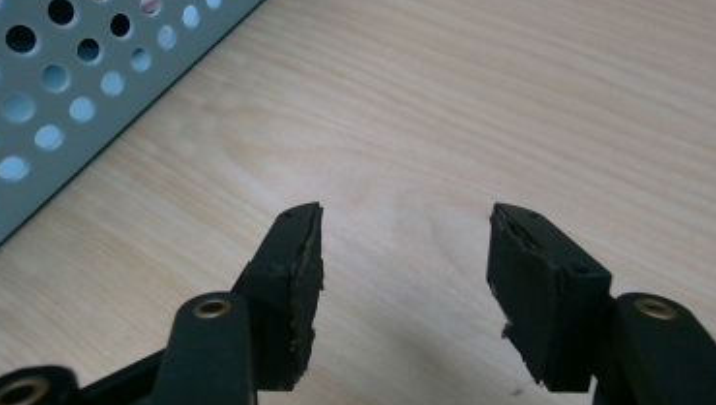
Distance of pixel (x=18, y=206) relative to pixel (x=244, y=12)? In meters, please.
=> 0.129 meters
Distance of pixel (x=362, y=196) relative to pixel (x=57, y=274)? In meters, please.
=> 0.113 meters
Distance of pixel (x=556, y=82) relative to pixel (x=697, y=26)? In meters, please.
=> 0.090 meters
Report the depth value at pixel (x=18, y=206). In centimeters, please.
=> 15.1 centimeters
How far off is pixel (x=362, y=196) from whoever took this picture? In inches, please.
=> 6.5 inches
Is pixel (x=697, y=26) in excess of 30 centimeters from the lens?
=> no
